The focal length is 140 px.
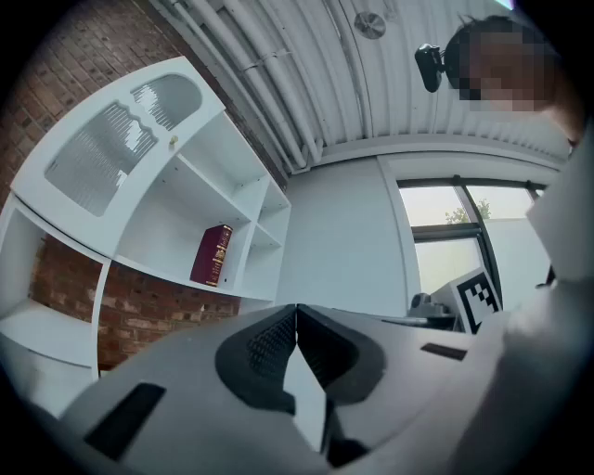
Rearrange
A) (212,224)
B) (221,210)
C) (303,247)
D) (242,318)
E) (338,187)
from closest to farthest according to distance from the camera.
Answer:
(242,318) < (221,210) < (212,224) < (303,247) < (338,187)

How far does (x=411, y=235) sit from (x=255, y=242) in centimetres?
109.4

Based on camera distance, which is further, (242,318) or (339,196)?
(339,196)

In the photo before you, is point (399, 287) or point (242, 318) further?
point (399, 287)

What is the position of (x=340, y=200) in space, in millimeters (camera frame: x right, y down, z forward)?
(401, -340, 1261)

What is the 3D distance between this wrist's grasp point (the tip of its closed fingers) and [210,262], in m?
0.447

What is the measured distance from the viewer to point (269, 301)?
2.433ft

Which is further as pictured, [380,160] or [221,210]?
[380,160]

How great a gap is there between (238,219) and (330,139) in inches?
59.24

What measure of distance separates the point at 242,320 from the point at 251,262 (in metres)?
0.849

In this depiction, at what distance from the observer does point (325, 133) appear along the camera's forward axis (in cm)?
136.0

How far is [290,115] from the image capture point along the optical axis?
1190 mm

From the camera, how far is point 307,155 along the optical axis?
142.8cm

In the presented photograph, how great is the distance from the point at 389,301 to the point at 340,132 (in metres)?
1.731

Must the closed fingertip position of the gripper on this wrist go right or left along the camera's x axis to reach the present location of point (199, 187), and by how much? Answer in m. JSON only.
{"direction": "left", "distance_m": 0.361}

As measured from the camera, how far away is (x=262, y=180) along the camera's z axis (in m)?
0.740

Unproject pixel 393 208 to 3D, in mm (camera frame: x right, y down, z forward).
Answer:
(795, -237, 1010)

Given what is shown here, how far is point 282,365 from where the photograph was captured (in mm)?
83

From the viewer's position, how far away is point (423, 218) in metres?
1.133

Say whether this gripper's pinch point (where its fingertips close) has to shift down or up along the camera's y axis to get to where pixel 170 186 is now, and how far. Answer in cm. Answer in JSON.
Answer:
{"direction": "up", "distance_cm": 25.2}

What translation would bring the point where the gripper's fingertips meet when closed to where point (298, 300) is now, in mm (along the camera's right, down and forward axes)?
(-1, 416, 875)

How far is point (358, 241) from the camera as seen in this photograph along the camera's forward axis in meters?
1.022

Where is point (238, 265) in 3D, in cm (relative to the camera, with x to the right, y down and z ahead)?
(-23.5, 11.4, 52.4)

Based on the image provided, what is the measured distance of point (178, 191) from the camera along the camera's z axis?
0.448 m

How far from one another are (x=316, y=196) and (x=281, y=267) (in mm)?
789

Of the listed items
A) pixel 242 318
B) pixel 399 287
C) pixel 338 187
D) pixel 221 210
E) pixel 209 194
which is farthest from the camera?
pixel 338 187

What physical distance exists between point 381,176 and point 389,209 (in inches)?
16.16
